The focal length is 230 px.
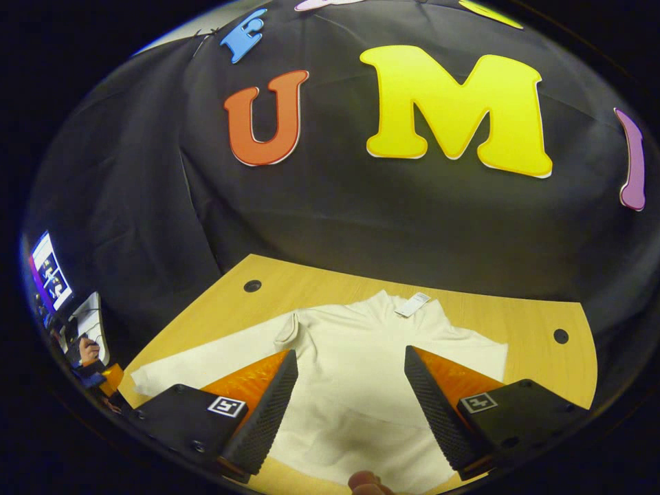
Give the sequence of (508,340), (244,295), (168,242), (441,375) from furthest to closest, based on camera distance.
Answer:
(168,242)
(244,295)
(508,340)
(441,375)

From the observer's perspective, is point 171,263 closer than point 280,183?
No

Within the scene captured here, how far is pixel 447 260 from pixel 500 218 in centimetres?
16.9

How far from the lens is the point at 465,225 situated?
0.387 meters

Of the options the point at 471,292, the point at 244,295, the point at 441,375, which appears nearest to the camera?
the point at 441,375

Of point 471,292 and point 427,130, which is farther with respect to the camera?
point 471,292

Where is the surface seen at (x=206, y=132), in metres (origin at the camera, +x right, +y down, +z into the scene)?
(-0.421, -0.431, 0.551)

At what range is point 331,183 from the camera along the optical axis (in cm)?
47.4

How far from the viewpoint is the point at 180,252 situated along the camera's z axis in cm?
74.6

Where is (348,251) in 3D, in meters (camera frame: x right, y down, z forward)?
(0.048, 0.011, 0.563)

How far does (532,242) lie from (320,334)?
0.511 m

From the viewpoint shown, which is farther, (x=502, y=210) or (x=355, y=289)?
(x=355, y=289)

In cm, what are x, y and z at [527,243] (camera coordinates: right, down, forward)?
(41.9, -1.5, 32.9)

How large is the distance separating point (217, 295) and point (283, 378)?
1.794 ft

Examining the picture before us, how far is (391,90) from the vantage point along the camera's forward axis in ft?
0.979

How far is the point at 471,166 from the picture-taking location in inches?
12.46

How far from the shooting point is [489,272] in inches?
16.45

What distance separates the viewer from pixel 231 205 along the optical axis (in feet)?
2.211

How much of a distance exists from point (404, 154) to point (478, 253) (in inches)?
11.38

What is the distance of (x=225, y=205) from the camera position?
68.7 cm

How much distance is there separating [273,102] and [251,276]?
21.58 inches

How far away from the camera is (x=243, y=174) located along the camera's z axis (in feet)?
1.912

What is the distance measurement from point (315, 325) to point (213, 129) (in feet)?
2.334
